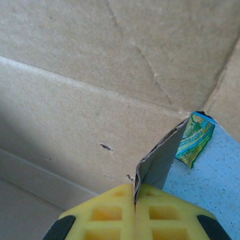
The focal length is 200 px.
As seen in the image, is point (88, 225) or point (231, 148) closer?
point (88, 225)

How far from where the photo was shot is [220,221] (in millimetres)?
251

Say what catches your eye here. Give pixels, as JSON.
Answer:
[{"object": "box wall", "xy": [71, 109]}]

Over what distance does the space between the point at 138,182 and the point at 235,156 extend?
0.359 m

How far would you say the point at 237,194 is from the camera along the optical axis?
288 mm

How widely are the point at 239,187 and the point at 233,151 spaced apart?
0.092m

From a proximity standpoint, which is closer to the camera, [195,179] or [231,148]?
[195,179]

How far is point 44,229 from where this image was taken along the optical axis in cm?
23.3

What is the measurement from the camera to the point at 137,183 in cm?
7.4

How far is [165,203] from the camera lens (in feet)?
0.231

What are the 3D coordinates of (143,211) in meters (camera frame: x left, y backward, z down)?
(-0.008, -0.066, 0.031)

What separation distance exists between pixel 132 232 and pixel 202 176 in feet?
0.973

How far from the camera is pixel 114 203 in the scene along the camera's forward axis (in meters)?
0.072

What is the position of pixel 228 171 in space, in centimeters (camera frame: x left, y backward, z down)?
(-18.8, -32.5, 9.0)

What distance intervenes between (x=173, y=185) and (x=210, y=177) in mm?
71

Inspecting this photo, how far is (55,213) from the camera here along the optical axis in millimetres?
252

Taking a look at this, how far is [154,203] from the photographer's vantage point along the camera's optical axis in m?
0.070
